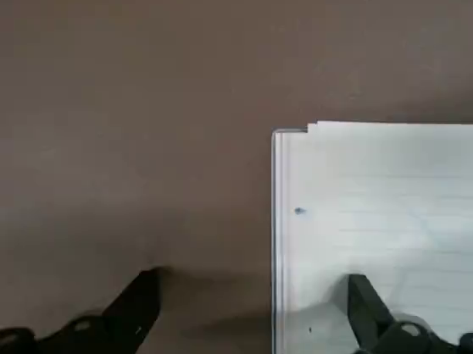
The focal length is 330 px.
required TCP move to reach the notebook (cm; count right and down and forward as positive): [8, -4, -1]
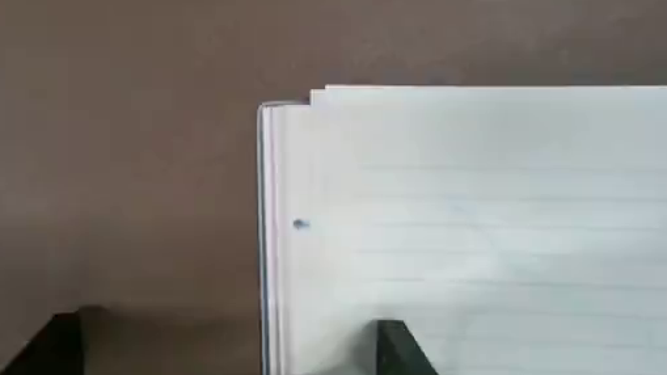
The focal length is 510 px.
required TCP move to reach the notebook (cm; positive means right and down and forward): [8, -3, -1]
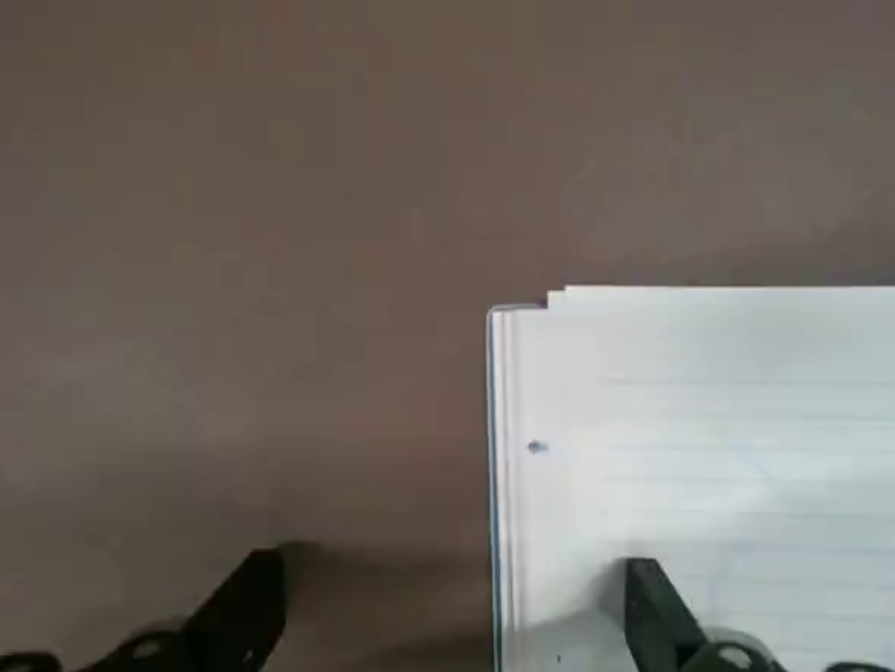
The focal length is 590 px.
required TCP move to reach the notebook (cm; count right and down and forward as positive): [8, -4, -1]
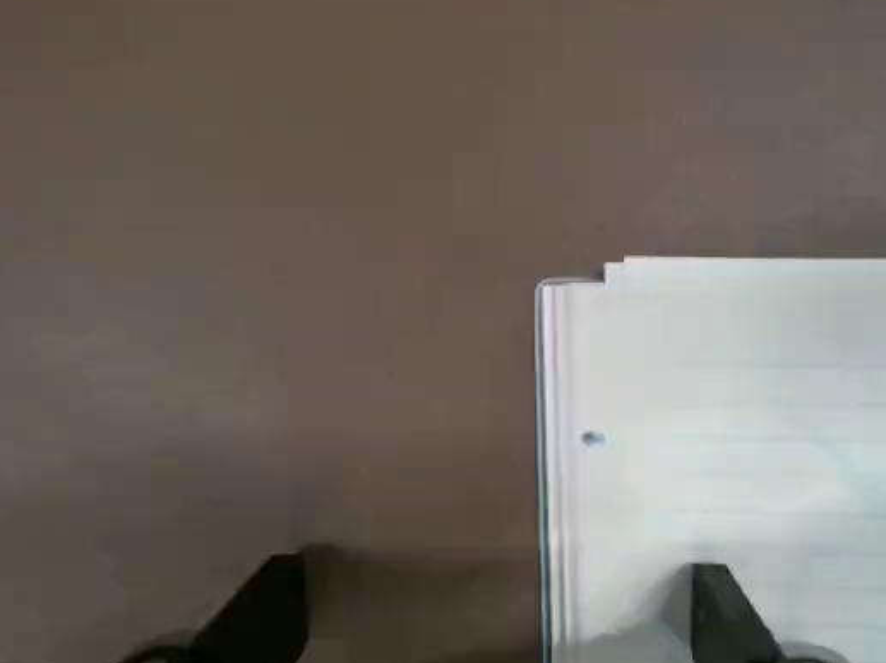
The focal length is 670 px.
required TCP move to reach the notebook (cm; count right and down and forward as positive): [8, -4, -1]
